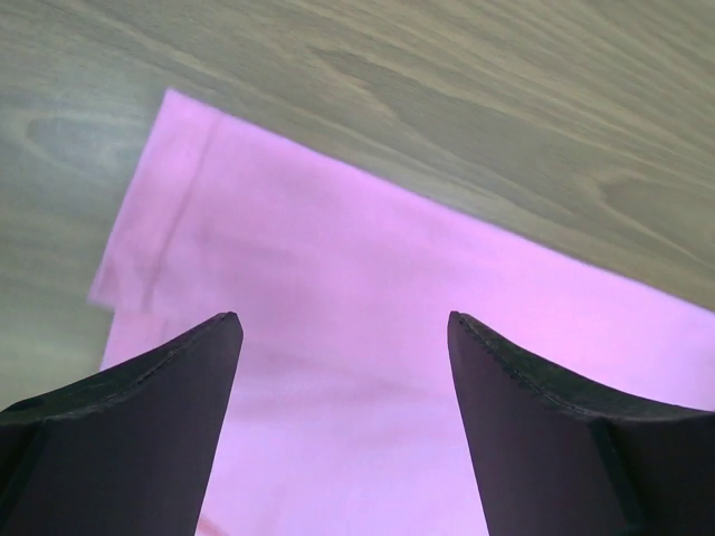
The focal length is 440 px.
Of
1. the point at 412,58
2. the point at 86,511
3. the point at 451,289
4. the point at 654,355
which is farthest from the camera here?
the point at 654,355

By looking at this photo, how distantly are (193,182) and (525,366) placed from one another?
170mm

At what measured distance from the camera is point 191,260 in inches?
8.25

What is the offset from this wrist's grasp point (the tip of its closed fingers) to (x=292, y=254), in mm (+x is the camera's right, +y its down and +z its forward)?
(-29, -27, 73)

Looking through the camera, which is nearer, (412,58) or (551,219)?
(412,58)

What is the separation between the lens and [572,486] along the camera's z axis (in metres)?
0.065

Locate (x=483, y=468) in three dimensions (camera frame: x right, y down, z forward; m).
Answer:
(0.032, 0.050, 0.112)

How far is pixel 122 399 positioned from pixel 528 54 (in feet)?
0.845

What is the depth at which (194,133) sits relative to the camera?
0.658 feet

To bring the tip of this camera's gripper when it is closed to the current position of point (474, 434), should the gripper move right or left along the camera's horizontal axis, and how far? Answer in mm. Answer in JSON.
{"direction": "right", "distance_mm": 37}

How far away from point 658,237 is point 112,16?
335 millimetres

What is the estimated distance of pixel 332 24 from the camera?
0.209 m

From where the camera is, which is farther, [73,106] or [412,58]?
[412,58]

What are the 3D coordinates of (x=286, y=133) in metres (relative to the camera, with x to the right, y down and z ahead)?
(-0.036, -0.068, 0.212)

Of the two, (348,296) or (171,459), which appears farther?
(348,296)

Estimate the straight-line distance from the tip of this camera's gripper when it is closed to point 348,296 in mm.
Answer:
86

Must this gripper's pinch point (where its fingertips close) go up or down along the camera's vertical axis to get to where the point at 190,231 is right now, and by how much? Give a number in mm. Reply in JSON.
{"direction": "up", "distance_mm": 37}

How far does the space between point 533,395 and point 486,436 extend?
33mm

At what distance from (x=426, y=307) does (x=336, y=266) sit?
5.8 cm

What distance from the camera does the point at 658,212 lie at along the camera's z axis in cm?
28.7

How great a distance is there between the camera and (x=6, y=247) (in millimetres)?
187

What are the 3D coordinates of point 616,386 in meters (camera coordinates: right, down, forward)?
(0.179, 0.079, 0.303)

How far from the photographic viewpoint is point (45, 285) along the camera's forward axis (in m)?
0.194

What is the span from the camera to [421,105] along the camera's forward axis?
22.9 cm

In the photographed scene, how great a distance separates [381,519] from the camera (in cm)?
26.7

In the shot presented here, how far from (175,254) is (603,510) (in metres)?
0.195

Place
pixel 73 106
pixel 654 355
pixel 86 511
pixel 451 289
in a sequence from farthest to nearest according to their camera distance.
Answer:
pixel 654 355 > pixel 451 289 > pixel 73 106 > pixel 86 511
